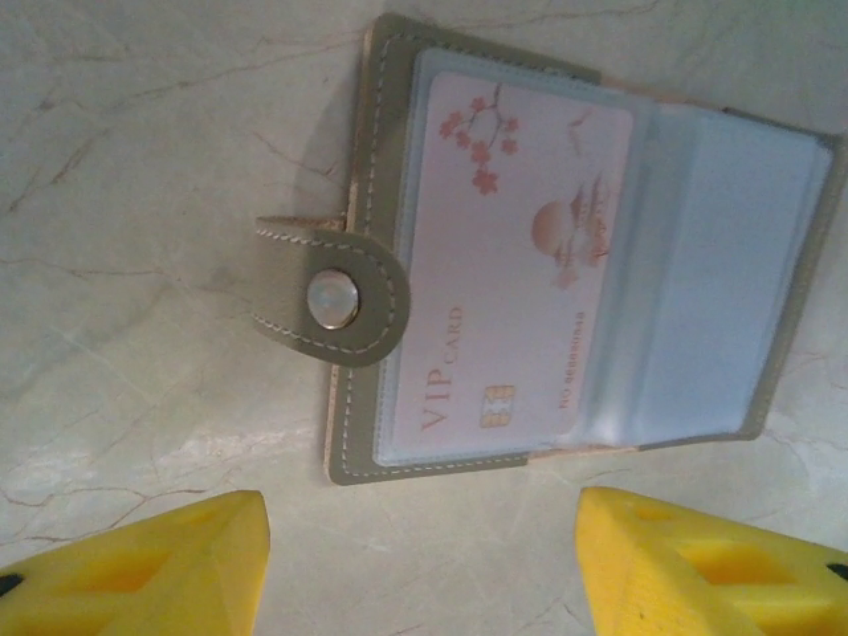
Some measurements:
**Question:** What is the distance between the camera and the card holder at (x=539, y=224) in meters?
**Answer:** 0.124

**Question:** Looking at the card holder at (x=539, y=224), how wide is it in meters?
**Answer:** 0.105

